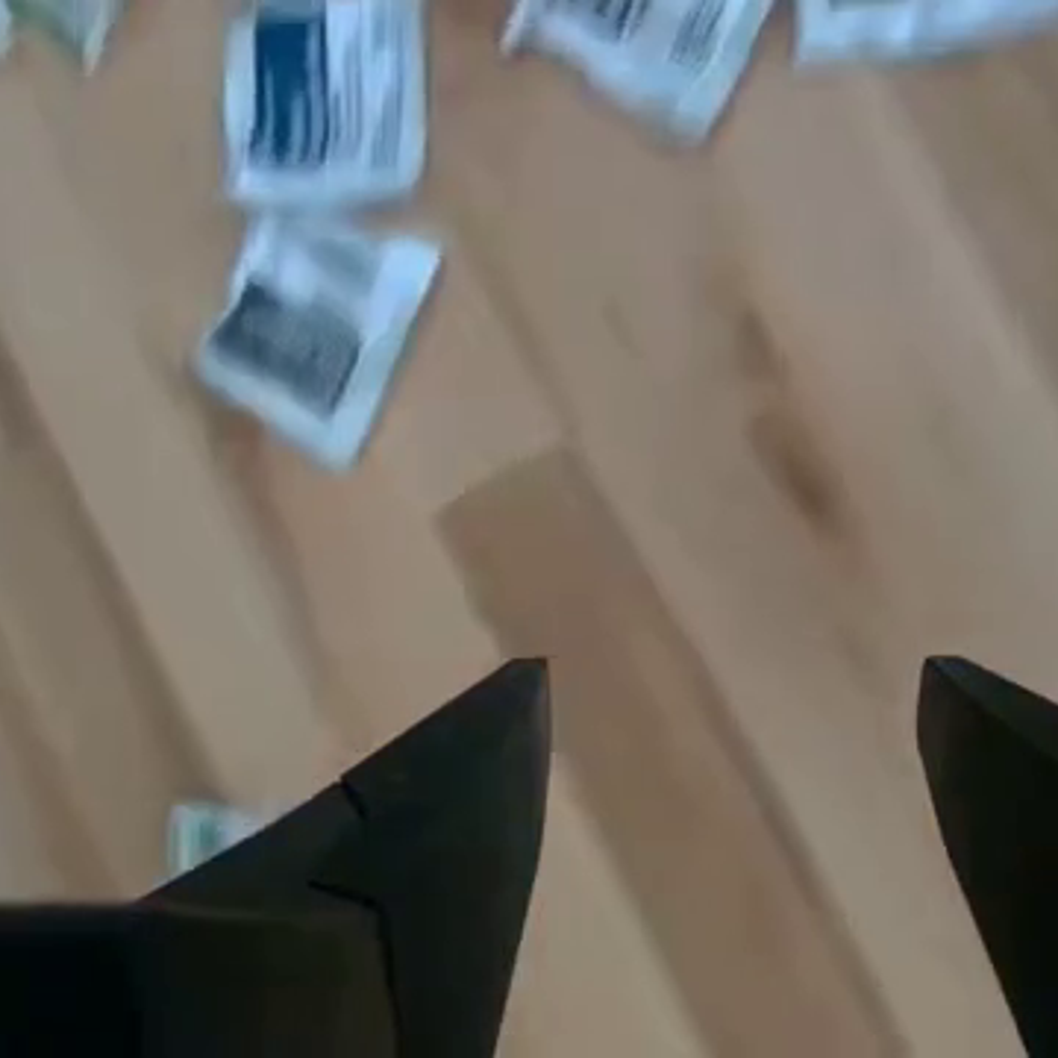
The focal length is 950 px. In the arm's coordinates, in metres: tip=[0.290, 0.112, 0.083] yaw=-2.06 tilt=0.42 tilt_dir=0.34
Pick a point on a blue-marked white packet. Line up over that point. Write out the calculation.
Blue-marked white packet: pixel (324, 74)
Spot straight below the gripper: (851, 581)
Error right in the image ≈ -0.119 m
Error up in the image ≈ 0.112 m
Image right, in the arm's axes = (cos(yaw), sin(yaw)) = (cos(-2.06), sin(-2.06)) = (-0.470, -0.883)
Image up, in the arm's axes = (-sin(yaw), cos(yaw)) = (0.883, -0.470)
Move = error right × image right + error up × image up = -0.119 × (-0.470, -0.883) + 0.112 × (0.883, -0.470) = (0.155, 0.052) m
Goal = tip + move = (0.290, 0.112) + (0.155, 0.052) = (0.445, 0.164) m
Distance to move = √(0.155² + 0.052²) = 0.163 m
Lined up before the move (within 0.02 m)? 0.163 ≥ 0.02, so no
